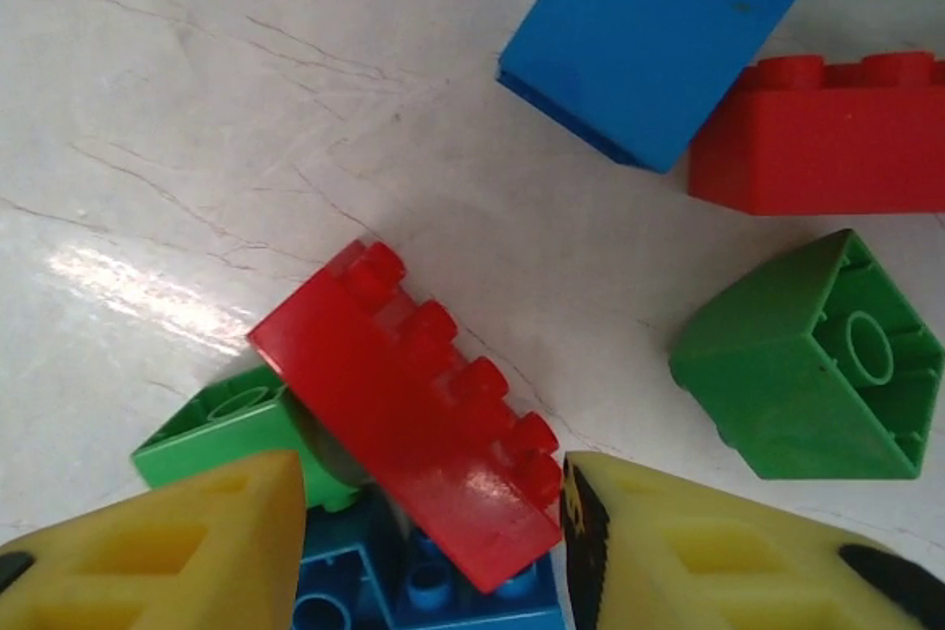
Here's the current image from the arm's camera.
Is the straight-line separation between the green lego at (812, 364) and the gripper's fingertips at most 100 millimeters?
yes

For the red lego at (366, 354) to reach the large blue lego at (366, 582), which vertical direction in the image does it need to move?
down

To put the green lego at (812, 364) where the large blue lego at (366, 582) is, should it go right or left in the photo?
left

To end up at the red lego at (366, 354), should the green lego at (812, 364) be nudged left or right?
left

